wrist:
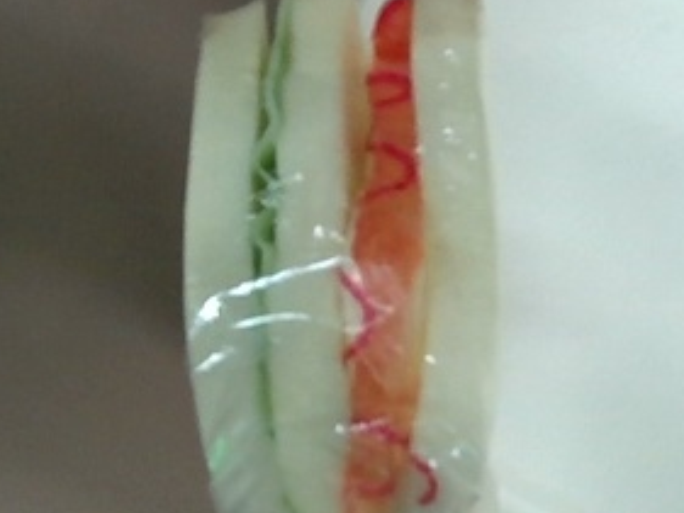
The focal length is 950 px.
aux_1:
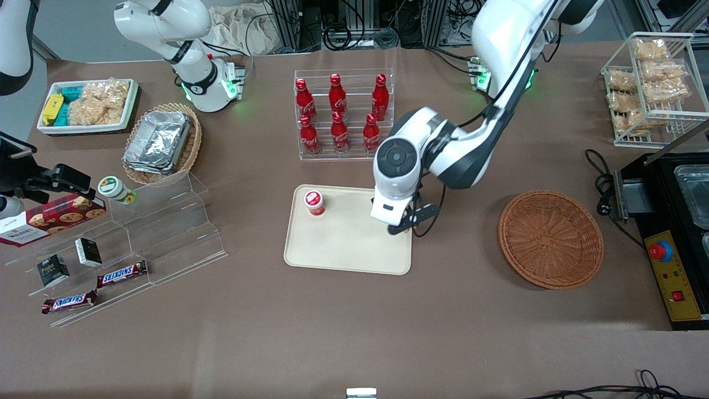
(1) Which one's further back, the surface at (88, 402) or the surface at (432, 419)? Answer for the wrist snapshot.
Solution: surface at (88, 402)
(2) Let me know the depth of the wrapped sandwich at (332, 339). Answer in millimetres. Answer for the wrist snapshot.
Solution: 124
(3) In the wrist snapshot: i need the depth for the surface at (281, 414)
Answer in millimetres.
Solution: 123
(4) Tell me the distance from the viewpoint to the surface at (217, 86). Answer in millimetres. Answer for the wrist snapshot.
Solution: 143
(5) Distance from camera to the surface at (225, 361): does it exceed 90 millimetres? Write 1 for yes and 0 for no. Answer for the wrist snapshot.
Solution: 1
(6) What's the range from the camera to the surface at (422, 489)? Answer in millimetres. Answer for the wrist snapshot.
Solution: 122
